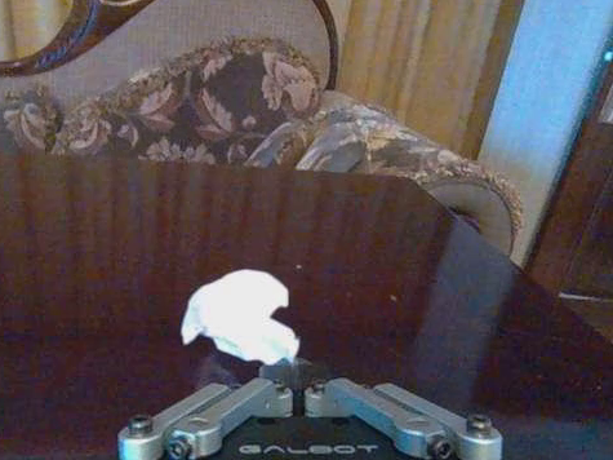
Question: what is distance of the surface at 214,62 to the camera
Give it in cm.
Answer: 135.5cm

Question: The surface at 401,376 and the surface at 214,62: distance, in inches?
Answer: 49.1in

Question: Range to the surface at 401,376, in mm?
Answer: 262mm

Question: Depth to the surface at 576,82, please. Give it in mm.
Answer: 1661mm

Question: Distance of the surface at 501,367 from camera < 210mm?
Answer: no

